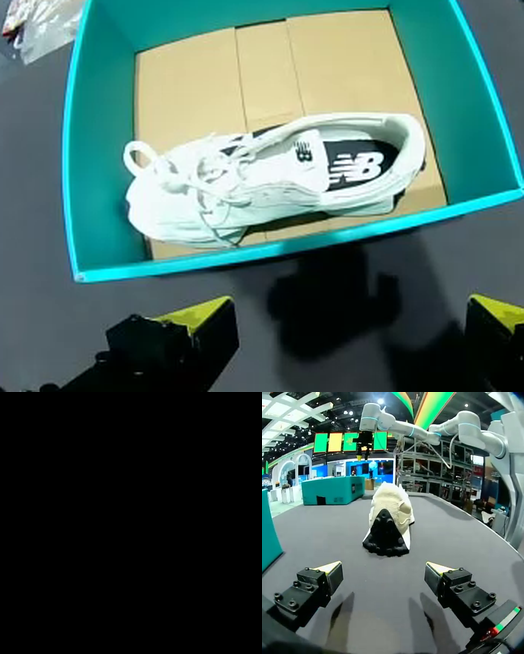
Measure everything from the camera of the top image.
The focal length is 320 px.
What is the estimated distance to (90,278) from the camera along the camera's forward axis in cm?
22.1

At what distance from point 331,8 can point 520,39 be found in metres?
0.319

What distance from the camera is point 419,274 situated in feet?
1.061

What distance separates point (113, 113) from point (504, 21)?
1.909ft

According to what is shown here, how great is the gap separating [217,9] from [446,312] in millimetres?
454

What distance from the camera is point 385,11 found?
0.366m

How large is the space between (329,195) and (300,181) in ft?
0.081

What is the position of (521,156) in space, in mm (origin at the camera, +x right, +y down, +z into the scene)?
(341, -55, 326)

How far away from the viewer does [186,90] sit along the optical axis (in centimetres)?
37.7

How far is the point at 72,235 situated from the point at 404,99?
373mm

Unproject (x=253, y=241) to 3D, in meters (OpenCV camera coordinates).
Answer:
(-0.010, 0.047, 0.341)

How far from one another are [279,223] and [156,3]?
29.1cm

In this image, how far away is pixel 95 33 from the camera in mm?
282

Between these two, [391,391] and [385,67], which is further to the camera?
[385,67]

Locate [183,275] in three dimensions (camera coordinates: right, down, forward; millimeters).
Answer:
(-92, 89, 354)

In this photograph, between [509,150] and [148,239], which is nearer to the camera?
[509,150]

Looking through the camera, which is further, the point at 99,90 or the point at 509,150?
the point at 99,90

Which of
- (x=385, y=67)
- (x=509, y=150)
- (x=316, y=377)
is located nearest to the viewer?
(x=509, y=150)

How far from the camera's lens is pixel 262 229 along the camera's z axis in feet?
1.126

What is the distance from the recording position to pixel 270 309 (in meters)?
0.338

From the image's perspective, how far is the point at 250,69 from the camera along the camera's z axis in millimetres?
372

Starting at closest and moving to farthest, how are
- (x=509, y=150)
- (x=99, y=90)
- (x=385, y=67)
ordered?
(x=509, y=150), (x=99, y=90), (x=385, y=67)

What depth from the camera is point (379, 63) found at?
14.00 inches
